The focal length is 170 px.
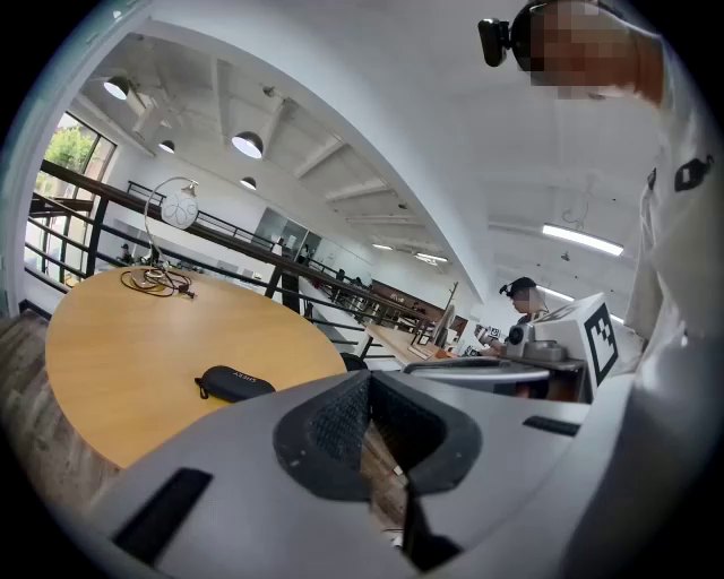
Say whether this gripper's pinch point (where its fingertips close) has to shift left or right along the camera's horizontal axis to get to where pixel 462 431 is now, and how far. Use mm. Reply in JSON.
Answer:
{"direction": "right", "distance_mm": 23}

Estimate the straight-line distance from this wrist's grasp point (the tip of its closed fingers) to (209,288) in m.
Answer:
0.902

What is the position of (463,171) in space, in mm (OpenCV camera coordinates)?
(1452, -1731, 2016)

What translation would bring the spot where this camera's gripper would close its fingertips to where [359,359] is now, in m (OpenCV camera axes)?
(-0.051, 0.513, 1.200)

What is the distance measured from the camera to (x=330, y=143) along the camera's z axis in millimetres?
3159

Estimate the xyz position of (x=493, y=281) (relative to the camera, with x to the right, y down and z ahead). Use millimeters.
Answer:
(4104, -241, 4672)

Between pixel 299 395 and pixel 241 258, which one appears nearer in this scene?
pixel 299 395

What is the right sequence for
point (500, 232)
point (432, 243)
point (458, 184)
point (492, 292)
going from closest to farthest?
point (458, 184) < point (500, 232) < point (492, 292) < point (432, 243)

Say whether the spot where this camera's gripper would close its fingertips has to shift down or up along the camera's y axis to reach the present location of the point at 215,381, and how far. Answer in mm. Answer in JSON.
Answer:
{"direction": "down", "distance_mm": 126}

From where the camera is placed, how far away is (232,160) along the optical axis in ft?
12.054

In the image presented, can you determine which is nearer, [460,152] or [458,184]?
[460,152]

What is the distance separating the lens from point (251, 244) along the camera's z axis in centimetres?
100.7

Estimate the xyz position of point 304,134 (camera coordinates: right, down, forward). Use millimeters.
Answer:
(-1384, -3599, 3037)

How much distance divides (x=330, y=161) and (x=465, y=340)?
21.422ft

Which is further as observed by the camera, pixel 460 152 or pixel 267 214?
pixel 267 214

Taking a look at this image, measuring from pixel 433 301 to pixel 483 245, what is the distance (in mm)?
2709

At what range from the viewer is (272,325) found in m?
0.674

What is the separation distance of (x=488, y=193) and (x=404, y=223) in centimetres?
300.0

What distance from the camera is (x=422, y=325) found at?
2.944m

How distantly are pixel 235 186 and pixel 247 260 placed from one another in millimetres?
2626

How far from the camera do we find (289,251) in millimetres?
6136

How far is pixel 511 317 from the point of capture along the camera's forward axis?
398.4 centimetres

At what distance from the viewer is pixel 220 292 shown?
668 millimetres

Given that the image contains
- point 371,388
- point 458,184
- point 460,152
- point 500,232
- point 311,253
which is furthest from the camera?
point 311,253

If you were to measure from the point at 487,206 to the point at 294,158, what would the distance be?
519.6cm

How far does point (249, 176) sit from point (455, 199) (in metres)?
5.885

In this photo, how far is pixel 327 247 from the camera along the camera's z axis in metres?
6.440
